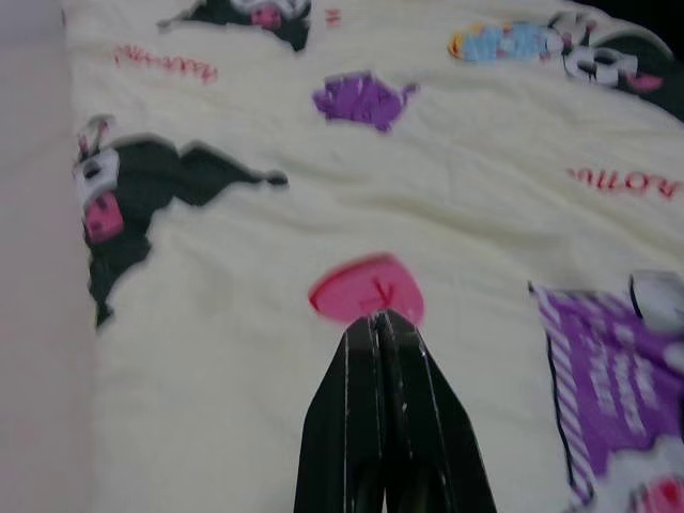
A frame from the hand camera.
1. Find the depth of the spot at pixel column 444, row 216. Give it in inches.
13.3in
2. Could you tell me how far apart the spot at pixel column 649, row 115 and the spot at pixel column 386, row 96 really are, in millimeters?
259mm
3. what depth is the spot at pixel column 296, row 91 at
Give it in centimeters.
48.5cm
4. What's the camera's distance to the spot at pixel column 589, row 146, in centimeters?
39.4cm
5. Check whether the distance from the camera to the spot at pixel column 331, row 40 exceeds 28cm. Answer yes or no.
Yes
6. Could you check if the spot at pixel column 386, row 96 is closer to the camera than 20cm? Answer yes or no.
No
